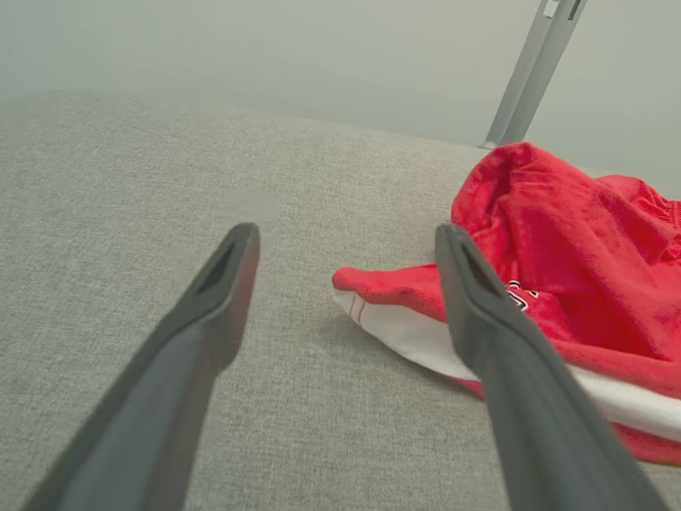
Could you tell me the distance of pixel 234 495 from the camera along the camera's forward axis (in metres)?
0.185

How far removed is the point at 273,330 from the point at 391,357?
0.209 ft

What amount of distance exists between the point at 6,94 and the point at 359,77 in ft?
2.034

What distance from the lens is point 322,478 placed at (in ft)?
0.638

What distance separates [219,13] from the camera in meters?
0.648

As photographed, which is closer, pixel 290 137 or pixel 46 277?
pixel 46 277

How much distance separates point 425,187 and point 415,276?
0.545 feet

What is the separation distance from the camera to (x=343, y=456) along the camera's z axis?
201 millimetres

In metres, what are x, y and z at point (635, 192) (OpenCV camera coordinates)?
(0.229, -0.049, 0.340)

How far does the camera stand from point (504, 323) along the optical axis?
7.8 cm

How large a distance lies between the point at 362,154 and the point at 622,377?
0.269 meters

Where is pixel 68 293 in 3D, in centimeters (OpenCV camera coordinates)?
(-14.6, 2.0, 23.4)

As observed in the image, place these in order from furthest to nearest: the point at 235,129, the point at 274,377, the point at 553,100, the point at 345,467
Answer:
1. the point at 553,100
2. the point at 235,129
3. the point at 274,377
4. the point at 345,467

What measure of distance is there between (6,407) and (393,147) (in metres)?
0.355

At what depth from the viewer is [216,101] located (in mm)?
742

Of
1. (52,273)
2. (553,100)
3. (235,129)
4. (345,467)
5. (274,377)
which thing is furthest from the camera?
(553,100)

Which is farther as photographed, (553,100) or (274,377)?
(553,100)

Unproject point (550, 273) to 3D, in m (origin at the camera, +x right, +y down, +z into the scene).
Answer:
(0.112, 0.009, 0.240)

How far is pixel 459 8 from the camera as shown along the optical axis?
645 mm

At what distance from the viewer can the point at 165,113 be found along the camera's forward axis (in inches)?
16.03

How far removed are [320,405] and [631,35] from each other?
78.8 cm

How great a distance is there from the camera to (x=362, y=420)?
0.700ft

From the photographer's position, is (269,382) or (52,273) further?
(52,273)
